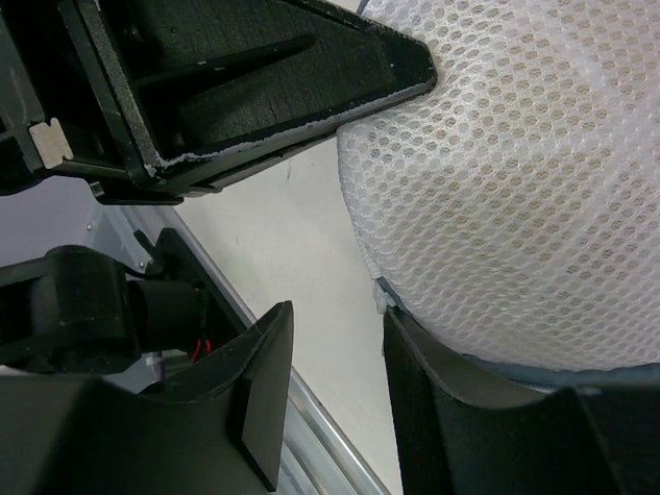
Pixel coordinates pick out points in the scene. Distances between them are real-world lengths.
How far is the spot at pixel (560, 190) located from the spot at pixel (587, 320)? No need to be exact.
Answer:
0.04 m
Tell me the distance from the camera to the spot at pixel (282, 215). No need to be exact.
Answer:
0.33 m
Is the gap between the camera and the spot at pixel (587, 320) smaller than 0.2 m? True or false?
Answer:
True
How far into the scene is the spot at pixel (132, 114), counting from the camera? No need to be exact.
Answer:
0.10 m
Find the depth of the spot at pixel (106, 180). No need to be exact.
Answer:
0.11 m
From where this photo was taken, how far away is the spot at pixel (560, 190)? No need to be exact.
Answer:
0.12 m
